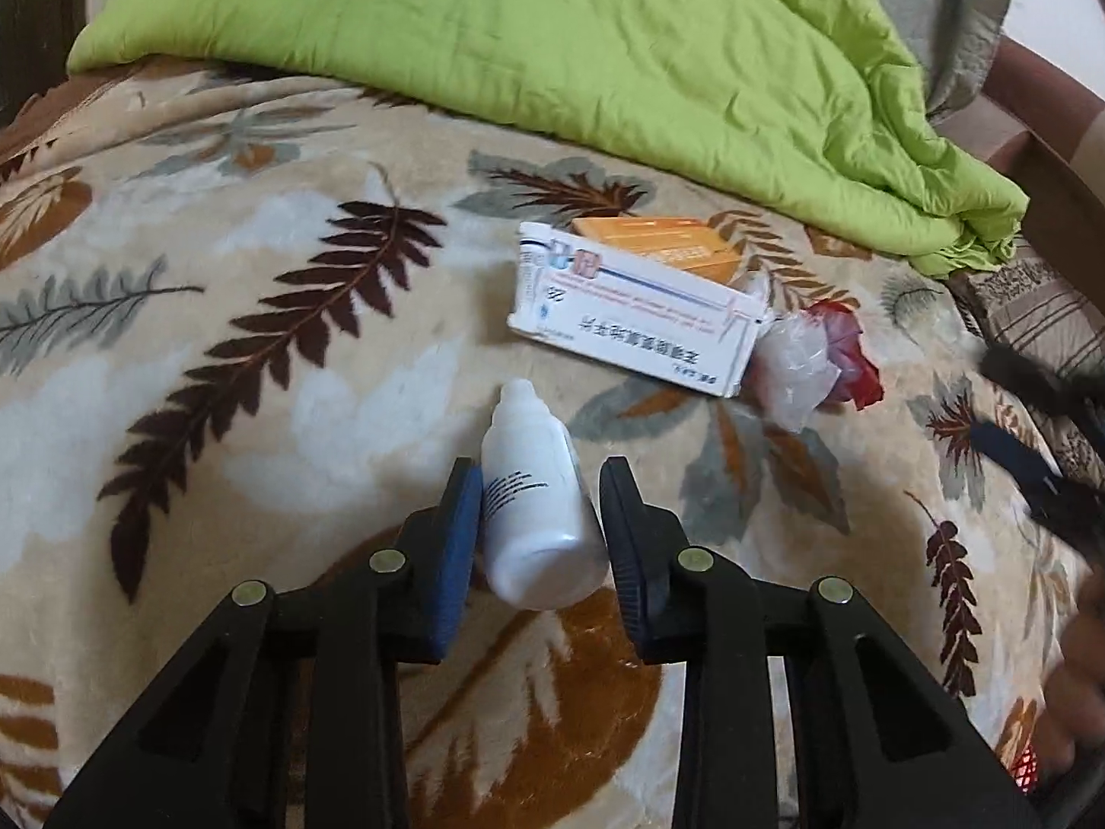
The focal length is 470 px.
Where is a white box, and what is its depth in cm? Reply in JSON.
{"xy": [588, 298], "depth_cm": 20.7}
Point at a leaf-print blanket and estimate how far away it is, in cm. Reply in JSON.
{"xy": [224, 339], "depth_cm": 15.7}
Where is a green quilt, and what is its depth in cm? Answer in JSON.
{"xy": [686, 23], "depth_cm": 39.0}
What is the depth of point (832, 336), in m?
0.228
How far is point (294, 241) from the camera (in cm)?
19.9
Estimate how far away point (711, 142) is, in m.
0.381
